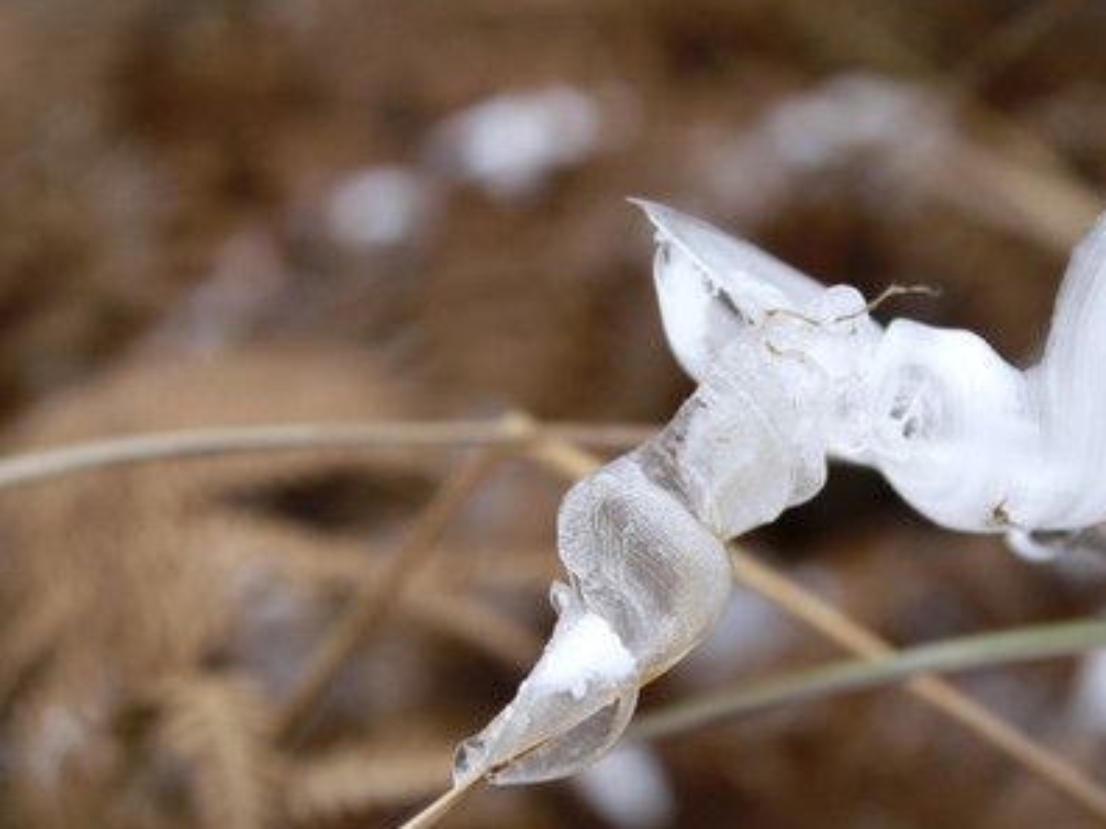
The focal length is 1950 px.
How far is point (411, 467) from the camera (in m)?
0.285
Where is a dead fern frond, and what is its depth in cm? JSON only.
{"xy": [230, 782], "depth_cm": 22.8}
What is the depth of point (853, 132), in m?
0.330
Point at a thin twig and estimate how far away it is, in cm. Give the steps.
Position in the image: (392, 576)
Edges: (277, 735), (515, 414)
Size in pixels = sqrt((515 - 277)^2 + (735 - 414)^2) = 400 px
Real size ≈ 4.0 cm
Depth = focal length * real size / size in pixels = 1950 * 4.0 / 400 = 19.5 cm
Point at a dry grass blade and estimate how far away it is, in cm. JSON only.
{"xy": [962, 707], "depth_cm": 17.4}
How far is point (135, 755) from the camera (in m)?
0.246
